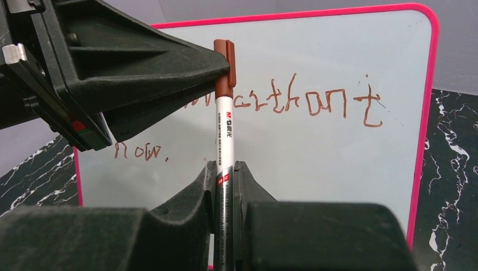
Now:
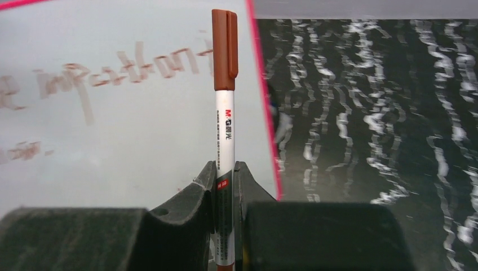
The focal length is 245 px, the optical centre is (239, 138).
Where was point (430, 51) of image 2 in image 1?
out of view
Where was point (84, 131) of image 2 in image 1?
[208, 147]
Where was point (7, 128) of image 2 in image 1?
hidden
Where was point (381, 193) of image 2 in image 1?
out of view
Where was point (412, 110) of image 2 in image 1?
out of view
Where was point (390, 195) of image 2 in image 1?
out of view
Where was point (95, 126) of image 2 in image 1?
hidden
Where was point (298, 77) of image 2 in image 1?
hidden
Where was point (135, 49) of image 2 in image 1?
[288, 80]
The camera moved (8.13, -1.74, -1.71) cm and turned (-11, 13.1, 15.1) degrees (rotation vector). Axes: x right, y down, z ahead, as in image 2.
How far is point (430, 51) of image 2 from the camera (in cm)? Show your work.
In image 1: out of view, so can't triangulate
Estimated depth: about 48.6 cm
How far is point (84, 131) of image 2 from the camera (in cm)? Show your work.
In image 1: (208, 147)
Lens distortion: small
With the camera's turn undone = (208, 147) rotated by (11, -13.1, -15.1) degrees = (146, 115)
Disparity in x = 146 - 84 = 62 px
Pixels from centre = 146 - 239 = -93 px
Depth = (focal length * move right - pixels from centre * move ahead) / disparity = (245 * 8.13 - (-93) * (-1.71)) / 62 = (1991.85 - 159.03) / 62 = 1832.82 / 62 = 29.6 cm
